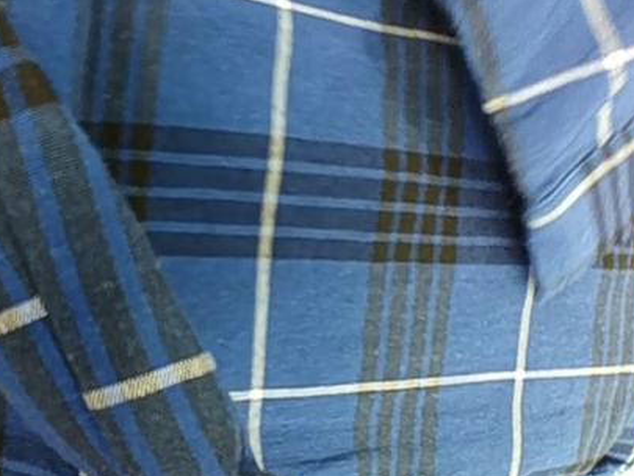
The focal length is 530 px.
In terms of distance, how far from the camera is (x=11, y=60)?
0.105 m

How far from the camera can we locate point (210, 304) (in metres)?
0.142

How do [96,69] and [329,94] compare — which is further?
[329,94]

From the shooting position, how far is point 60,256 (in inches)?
4.08

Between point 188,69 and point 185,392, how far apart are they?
8.8cm

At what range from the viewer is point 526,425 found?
189 mm

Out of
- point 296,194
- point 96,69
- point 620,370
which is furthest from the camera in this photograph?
point 620,370

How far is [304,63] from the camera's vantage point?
0.149 m

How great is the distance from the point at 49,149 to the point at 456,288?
0.133 m

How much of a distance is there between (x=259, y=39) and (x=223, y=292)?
73 mm

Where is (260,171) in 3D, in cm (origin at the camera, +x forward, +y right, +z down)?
(14.7, -1.6, -1.9)

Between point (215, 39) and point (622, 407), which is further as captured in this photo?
point (622, 407)

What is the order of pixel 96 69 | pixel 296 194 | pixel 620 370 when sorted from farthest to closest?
pixel 620 370
pixel 296 194
pixel 96 69

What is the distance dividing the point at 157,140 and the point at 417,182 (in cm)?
8.1

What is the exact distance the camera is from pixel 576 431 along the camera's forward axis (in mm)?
198

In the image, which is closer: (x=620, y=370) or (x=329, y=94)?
(x=329, y=94)

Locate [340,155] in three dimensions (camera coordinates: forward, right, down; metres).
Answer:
(0.155, 0.007, -0.024)

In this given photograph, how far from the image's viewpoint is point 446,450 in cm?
17.8

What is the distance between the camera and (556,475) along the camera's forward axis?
201 mm

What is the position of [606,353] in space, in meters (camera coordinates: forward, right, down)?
(0.200, 0.125, 0.049)

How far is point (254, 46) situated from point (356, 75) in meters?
0.032

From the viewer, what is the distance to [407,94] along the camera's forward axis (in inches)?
6.31
